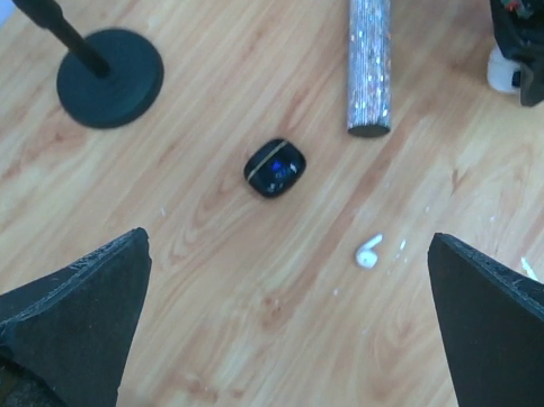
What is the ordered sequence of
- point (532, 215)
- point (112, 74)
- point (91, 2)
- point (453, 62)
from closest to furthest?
point (532, 215) → point (453, 62) → point (112, 74) → point (91, 2)

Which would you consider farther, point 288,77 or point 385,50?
point 288,77

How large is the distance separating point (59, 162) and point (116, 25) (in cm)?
16.0

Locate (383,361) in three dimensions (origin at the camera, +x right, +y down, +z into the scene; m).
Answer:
(0.091, 0.128, 0.396)

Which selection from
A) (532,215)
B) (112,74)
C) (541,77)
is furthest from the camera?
(112,74)

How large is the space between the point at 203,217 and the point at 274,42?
0.623ft

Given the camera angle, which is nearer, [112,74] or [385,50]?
[385,50]

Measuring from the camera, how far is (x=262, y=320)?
421mm

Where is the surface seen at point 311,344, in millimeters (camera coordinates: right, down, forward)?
(33, 117, 409)

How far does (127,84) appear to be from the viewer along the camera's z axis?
48.2 centimetres

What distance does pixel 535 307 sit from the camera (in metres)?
0.09

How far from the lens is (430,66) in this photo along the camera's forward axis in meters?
0.45

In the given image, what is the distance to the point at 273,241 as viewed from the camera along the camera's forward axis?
1.429ft

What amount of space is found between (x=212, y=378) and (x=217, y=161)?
0.19 meters

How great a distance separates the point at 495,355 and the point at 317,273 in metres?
0.32

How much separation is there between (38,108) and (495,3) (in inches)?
17.28

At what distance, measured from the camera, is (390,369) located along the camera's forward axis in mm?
394

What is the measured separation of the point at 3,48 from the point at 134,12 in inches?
5.95

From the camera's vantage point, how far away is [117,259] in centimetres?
12.4

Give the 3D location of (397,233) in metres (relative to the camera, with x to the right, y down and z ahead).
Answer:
(0.108, 0.026, 0.419)

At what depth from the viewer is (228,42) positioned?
0.49 m

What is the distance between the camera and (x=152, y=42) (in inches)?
20.00

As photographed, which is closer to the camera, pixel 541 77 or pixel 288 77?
pixel 541 77
